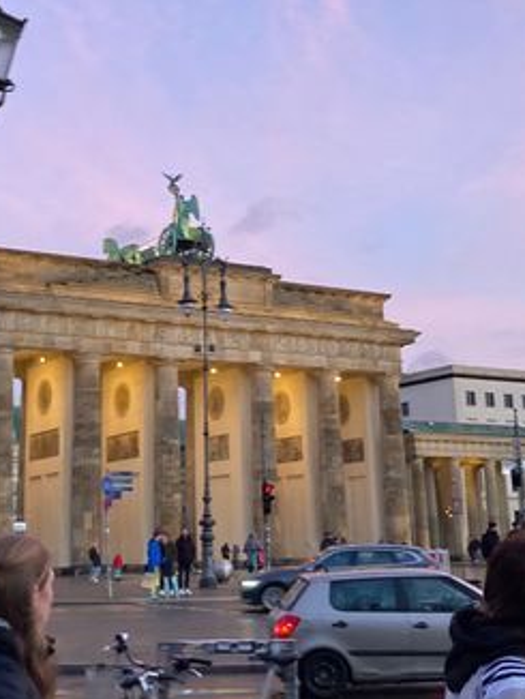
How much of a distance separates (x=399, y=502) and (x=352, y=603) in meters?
52.6

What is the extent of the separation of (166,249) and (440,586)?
1984 inches

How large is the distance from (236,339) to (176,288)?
4.48 meters

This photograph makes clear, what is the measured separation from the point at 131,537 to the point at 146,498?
2.43m

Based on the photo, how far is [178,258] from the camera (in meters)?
60.8

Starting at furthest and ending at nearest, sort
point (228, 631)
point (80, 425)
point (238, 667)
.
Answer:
1. point (80, 425)
2. point (228, 631)
3. point (238, 667)

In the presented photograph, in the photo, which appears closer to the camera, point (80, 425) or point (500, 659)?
point (500, 659)

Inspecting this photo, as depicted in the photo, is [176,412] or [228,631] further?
[176,412]

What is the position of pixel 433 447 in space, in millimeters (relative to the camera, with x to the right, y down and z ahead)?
(11462, 6488, 74091)

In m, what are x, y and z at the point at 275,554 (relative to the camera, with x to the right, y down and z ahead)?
(0.72, 12.24, 66.29)

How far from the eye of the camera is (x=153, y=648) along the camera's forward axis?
19.0m

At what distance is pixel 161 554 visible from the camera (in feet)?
117

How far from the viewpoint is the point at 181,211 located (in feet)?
211

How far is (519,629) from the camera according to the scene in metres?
3.33

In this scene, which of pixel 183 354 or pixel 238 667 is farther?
pixel 183 354

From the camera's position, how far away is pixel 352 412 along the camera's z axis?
7018 cm

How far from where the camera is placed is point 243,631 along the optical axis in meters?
22.3

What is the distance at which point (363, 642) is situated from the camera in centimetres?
1435

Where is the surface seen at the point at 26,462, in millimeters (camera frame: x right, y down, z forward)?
(-13556, 6454, 62147)

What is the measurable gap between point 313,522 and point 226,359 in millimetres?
11523

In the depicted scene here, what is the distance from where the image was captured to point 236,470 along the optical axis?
62191mm

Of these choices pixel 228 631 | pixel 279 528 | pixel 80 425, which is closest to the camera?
pixel 228 631

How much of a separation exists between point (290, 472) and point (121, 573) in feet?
58.2
